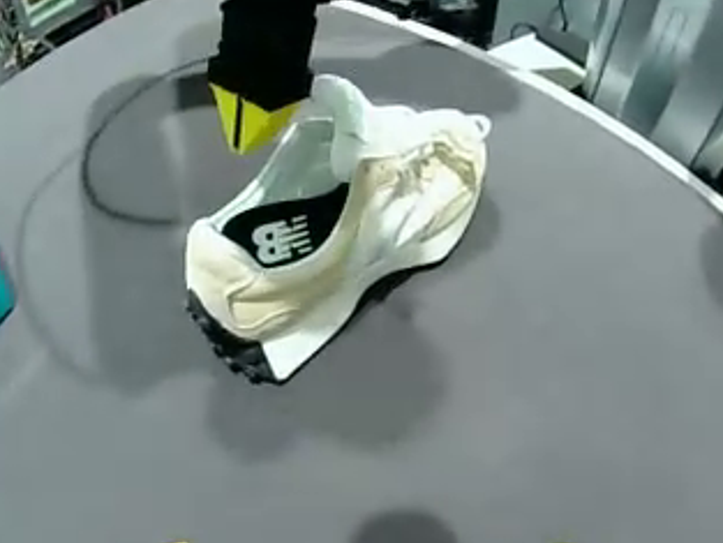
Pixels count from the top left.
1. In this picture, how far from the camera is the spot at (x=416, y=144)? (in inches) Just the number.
13.2
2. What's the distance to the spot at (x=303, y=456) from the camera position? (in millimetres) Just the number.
299
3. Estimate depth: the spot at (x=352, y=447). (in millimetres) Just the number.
302
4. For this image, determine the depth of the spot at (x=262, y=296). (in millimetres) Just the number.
281
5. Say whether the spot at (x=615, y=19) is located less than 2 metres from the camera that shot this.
yes
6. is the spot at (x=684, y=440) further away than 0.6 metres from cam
no
